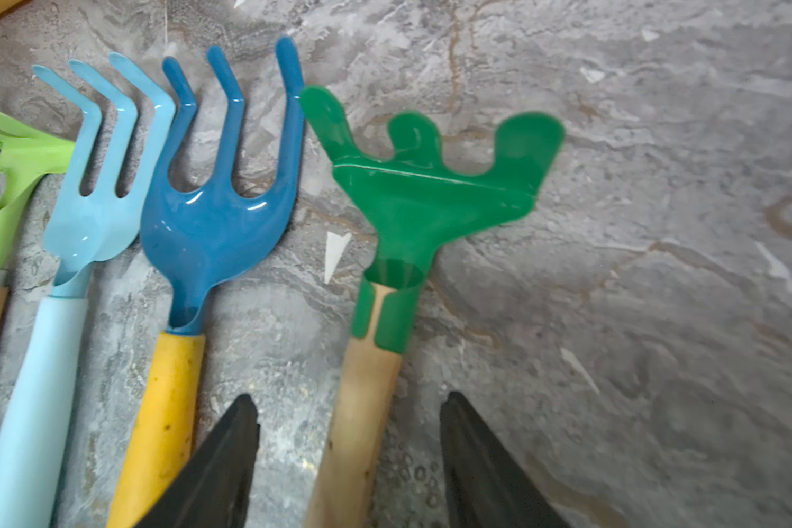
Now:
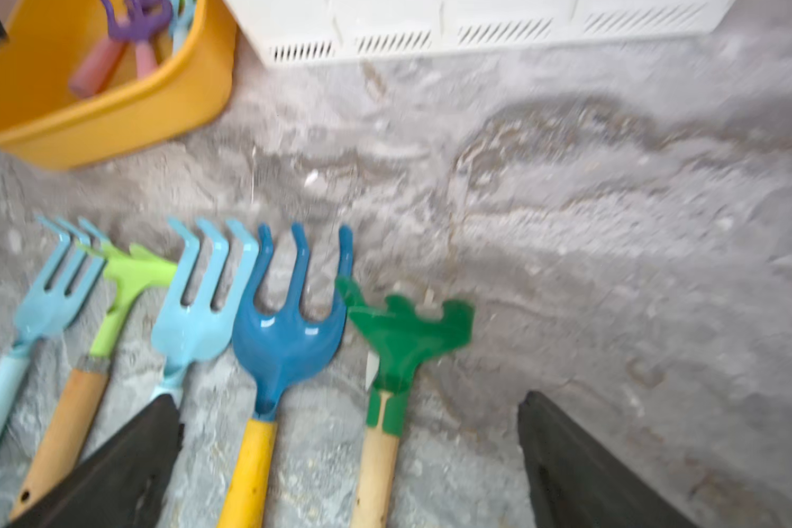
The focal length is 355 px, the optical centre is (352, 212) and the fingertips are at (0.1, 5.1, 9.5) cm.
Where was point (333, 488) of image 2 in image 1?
[282, 417]
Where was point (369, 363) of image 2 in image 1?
[331, 247]
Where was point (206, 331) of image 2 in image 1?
[110, 224]
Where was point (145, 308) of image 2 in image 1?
[45, 204]
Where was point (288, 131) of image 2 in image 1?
out of view
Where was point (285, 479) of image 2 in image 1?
[220, 407]
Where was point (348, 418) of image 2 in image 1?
[301, 324]
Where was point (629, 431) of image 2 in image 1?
[766, 319]
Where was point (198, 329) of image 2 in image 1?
[100, 222]
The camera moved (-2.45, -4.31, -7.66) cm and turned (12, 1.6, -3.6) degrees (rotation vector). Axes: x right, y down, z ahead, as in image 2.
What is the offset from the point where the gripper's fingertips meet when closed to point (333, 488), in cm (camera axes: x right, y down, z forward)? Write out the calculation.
In image 1: (282, 417)
Lens distortion: small
With the camera's turn undone = (282, 417) rotated by (-12, -1.6, 3.6) degrees = (242, 527)
Parallax in x = 242 - 333 = -91 px
Pixels from centre = 242 - 352 = -110 px
Depth = (focal length × move right - pixels from centre × move ahead) / parallax = (355 × (-2.45) - (-110) × (-7.66)) / (-91) = (-869.75 - 842.6) / (-91) = -1712.35 / (-91) = 18.8 cm
Right of the camera ≈ -1.0 cm
Down from the camera ≈ 13.7 cm
Offset = (right, down, depth) - fingertips = (-1.0, 13.7, 18.8) - (0.1, 5.1, 9.5) = (-1.1, 8.6, 9.3) cm
Between the fingers? no
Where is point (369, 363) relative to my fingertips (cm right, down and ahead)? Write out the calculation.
In image 1: (331, 247)
Lens distortion: small
With the camera's turn undone = (331, 247) rotated by (-12, -1.6, 3.6) degrees = (315, 323)
Parallax in x = 315 - 369 = -54 px
Pixels from centre = 315 - 352 = -37 px
Depth = (focal length × move right - pixels from centre × move ahead) / parallax = (355 × (-2.45) - (-37) × (-7.66)) / (-54) = (-869.75 - 283.42) / (-54) = -1153.17 / (-54) = 21.4 cm
Right of the camera ≈ 1.0 cm
Down from the camera ≈ 8.5 cm
Offset = (right, down, depth) - fingertips = (1.0, 8.5, 21.4) - (0.1, 5.1, 9.5) = (0.9, 3.4, 11.9) cm
Between the fingers? no
